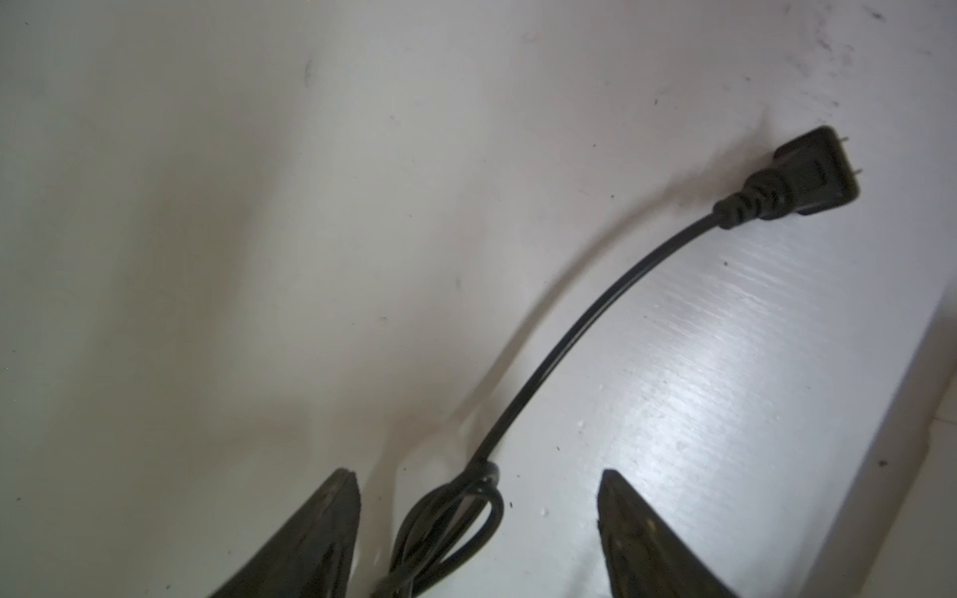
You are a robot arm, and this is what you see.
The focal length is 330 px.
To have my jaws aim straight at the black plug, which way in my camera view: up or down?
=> up
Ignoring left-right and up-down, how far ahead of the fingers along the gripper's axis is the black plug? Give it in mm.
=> 61
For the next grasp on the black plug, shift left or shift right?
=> right
